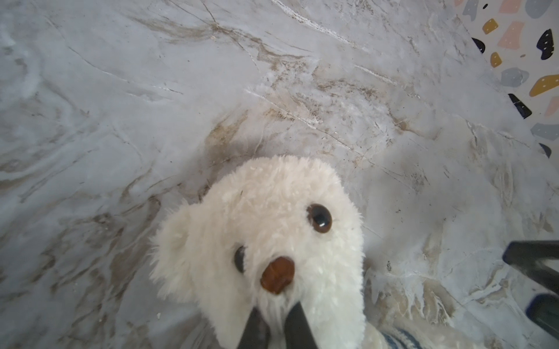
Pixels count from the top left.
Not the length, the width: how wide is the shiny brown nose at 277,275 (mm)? 12 mm.
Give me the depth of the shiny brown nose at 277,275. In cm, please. 8.6 cm.
